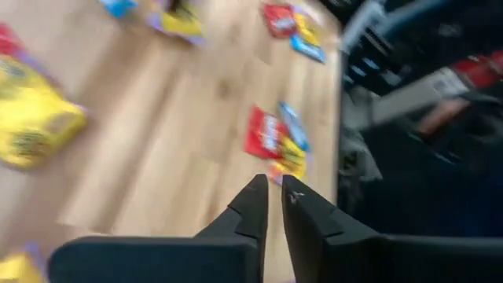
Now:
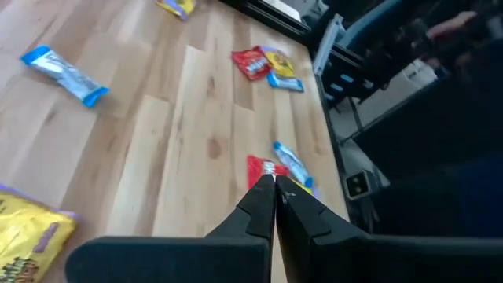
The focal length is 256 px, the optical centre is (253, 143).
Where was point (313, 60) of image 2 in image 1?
[341, 35]
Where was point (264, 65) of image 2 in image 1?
[291, 26]
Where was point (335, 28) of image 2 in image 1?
[374, 8]
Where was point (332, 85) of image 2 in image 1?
[353, 66]
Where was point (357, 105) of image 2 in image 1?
[375, 100]
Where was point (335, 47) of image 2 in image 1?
[369, 30]
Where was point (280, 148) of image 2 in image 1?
[286, 109]
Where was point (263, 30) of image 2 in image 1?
out of view
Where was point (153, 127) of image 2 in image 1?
[171, 54]
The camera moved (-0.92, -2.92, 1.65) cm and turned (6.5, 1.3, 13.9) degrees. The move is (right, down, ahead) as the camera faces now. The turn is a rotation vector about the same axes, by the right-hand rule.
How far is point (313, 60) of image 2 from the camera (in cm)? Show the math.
In image 1: (341, 35)
Lens distortion: small
Corrected for the turn = (341, 35) rotated by (-6.5, -1.3, -13.9) degrees = (307, 52)
Parallax in y = 52 - 60 = -8 px, too small to triangulate
Estimated depth ≈ 67.3 cm
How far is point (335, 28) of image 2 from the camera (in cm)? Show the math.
In image 1: (374, 8)
Lens distortion: small
Corrected for the turn = (374, 8) rotated by (-6.5, -1.3, -13.9) degrees = (330, 22)
Parallax in y = 22 - 28 = -6 px, too small to triangulate
Estimated depth ≈ 63.1 cm
